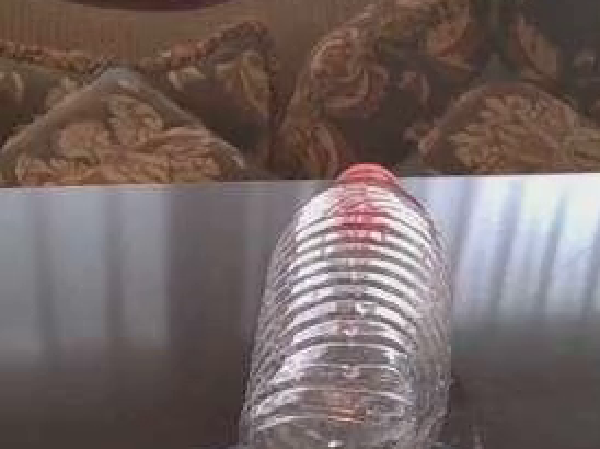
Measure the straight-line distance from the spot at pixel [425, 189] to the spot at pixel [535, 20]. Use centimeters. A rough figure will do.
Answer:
114 cm
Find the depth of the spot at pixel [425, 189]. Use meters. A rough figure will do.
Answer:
0.49 m
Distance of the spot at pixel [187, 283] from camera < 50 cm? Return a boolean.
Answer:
True
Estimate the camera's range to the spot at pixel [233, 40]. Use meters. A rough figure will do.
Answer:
1.51 m
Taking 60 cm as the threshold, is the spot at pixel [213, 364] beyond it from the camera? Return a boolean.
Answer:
False
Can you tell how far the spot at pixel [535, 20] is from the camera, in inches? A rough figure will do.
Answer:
60 in
